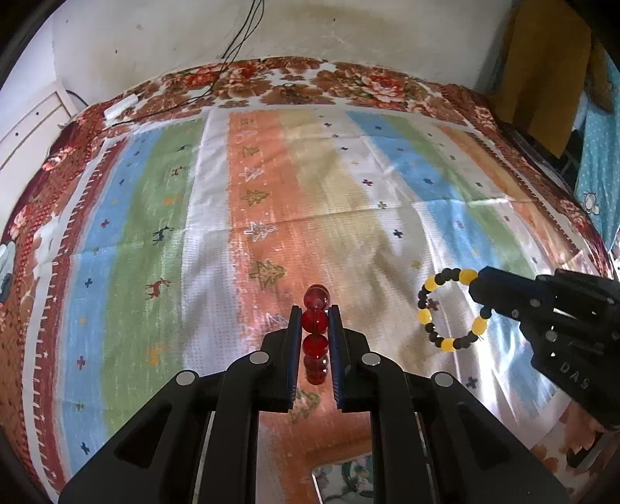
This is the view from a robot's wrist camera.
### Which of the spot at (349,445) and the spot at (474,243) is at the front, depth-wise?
The spot at (349,445), by the look of it.

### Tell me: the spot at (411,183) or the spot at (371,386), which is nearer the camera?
The spot at (371,386) is closer.

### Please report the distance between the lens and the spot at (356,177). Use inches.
Estimated at 15.6 inches.

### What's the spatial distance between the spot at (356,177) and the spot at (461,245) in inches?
Close to 8.5 inches.

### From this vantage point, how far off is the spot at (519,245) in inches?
Roughly 14.2 inches from the viewpoint.

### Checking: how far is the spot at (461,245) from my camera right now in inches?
Around 13.2 inches.

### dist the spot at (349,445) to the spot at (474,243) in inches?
About 14.2 inches, straight-line.

